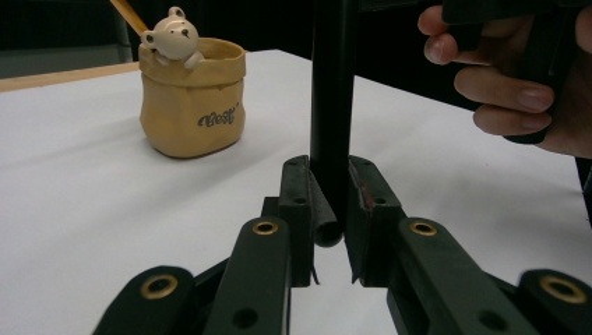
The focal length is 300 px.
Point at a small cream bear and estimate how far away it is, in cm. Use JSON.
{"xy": [173, 38], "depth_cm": 18.6}
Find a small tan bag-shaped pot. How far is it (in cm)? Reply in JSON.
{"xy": [191, 116], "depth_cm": 22.2}
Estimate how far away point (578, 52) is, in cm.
17.1
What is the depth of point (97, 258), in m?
0.157
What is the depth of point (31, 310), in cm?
13.1
